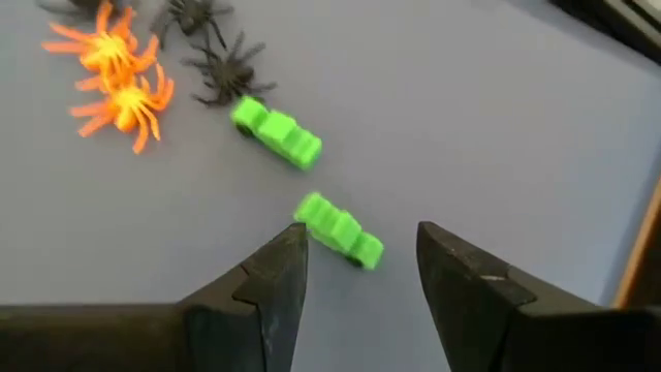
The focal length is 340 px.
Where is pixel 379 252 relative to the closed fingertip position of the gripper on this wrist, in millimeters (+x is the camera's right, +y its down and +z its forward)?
(8, 6, 13)

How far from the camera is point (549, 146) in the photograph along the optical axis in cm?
15.8

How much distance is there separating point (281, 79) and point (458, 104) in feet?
0.262

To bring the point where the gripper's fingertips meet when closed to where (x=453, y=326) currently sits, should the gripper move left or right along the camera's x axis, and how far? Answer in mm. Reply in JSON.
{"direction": "right", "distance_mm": 20}

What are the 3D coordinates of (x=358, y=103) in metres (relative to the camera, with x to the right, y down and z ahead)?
(0.013, -0.035, 0.144)

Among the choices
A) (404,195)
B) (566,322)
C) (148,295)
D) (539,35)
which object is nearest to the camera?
(566,322)

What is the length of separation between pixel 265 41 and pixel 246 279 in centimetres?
10.8

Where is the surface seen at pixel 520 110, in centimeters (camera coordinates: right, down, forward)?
(9.0, -3.6, 15.9)

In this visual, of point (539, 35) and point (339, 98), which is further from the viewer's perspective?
point (539, 35)

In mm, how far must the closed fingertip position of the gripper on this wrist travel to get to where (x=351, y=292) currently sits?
28

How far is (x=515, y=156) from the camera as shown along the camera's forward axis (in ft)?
0.502

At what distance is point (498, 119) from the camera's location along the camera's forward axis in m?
0.155

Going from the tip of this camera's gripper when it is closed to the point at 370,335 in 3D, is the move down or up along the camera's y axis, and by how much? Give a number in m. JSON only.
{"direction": "down", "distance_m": 0.037}

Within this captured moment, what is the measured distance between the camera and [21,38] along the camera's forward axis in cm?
12.2

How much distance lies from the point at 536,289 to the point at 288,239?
57 mm

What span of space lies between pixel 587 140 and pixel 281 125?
0.488 ft

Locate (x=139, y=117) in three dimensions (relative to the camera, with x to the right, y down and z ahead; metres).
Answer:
(-0.068, -0.025, 0.120)

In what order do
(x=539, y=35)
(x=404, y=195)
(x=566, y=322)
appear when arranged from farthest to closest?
(x=539, y=35) → (x=404, y=195) → (x=566, y=322)

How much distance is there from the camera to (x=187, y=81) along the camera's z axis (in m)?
0.131

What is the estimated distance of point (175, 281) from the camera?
116 mm

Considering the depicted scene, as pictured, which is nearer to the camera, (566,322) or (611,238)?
(566,322)

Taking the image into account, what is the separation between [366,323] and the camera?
0.126 meters

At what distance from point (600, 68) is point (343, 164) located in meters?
0.150

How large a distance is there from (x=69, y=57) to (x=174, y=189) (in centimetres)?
6.3

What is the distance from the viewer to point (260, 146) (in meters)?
0.132

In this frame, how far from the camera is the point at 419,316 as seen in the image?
0.130 metres

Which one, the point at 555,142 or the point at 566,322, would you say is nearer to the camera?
the point at 566,322
